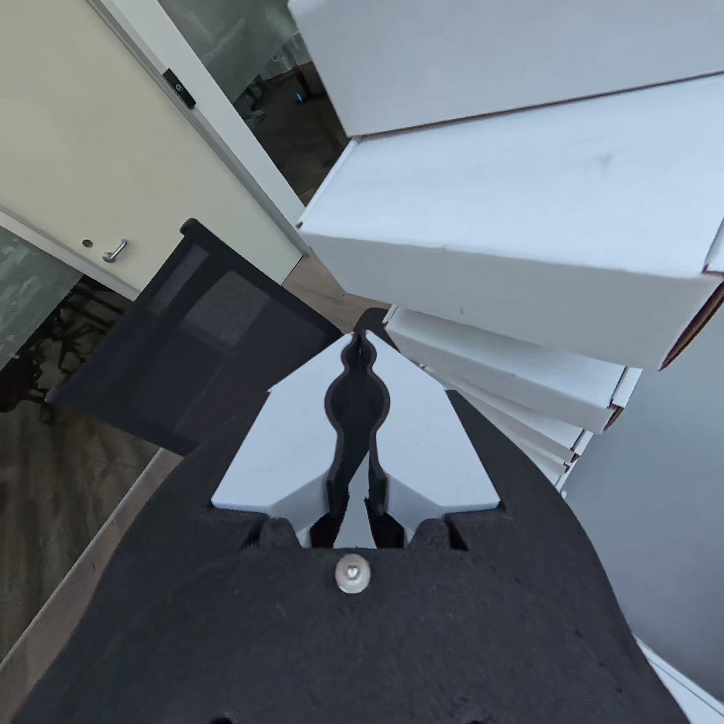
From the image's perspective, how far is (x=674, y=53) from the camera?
81 mm

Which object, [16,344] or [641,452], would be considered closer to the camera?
[641,452]

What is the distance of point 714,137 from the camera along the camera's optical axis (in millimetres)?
74

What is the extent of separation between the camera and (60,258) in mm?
1404

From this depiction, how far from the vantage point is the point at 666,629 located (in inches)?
13.47

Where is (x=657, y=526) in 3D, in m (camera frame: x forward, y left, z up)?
(0.380, -0.371, -0.206)

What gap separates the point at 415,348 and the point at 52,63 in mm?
2046

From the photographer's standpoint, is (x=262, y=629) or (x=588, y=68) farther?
(x=588, y=68)

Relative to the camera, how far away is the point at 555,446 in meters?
0.255

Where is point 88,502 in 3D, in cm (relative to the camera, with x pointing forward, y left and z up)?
(225.9, 202.1, -103.6)

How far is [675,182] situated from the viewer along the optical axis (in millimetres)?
74

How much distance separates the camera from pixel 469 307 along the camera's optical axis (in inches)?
4.98

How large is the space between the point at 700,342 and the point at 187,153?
2.192m

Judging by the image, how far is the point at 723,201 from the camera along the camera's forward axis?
68mm

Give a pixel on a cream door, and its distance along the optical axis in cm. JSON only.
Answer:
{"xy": [78, 156], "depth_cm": 138.3}

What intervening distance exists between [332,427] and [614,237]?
0.087 metres

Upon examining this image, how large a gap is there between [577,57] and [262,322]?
0.708 metres

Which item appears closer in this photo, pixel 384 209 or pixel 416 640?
pixel 416 640
